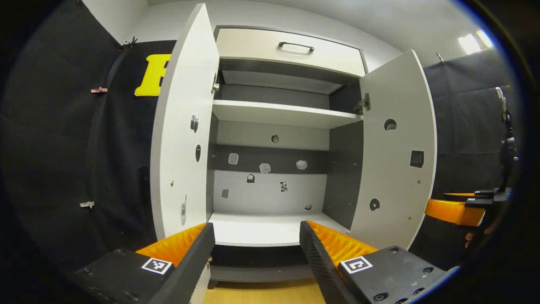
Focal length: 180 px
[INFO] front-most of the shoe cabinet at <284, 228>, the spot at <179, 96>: The spot at <179, 96>
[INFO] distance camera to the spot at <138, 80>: 68 centimeters
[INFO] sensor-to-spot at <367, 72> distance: 50 centimeters
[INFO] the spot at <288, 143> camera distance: 76 centimeters
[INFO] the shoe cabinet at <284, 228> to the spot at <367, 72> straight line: 72 centimeters
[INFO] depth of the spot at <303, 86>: 70 centimeters
